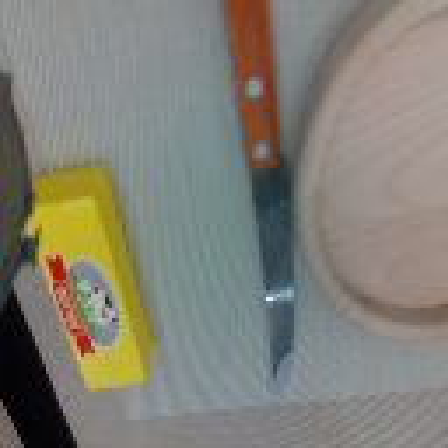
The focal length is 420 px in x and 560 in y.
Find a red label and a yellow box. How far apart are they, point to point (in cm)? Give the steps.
Red label: pixel (57, 267), depth ≈ 21.2 cm
Yellow box: pixel (82, 257), depth ≈ 21.0 cm
Gap across the image ≈ 1.4 cm
Depth gap = 21.2 - 21.0 = 0.2 cm
Distance = √(gap across the image² + depth gap²) = √(1.4² + 0.2²) = 1.4 cm
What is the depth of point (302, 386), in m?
0.27
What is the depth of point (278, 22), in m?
0.18
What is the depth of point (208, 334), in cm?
24.6
